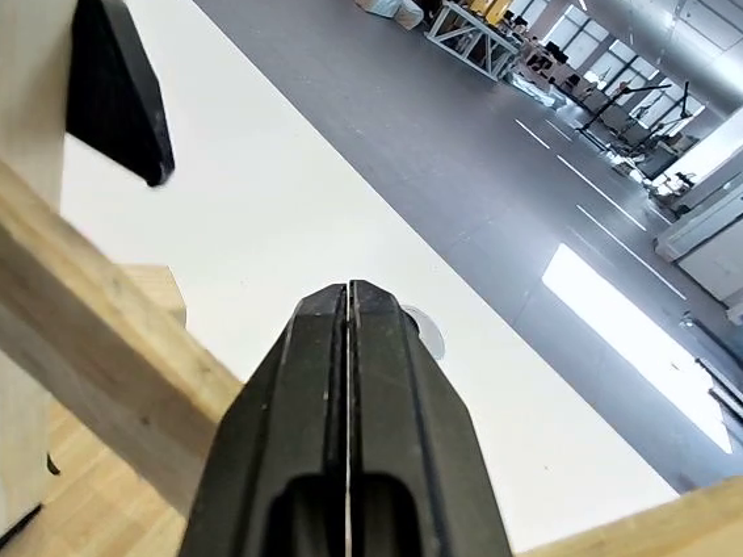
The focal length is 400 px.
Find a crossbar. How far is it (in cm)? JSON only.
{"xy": [61, 294], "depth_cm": 7.7}
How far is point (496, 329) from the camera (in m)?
0.44
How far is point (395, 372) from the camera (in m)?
0.07
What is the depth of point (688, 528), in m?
0.07
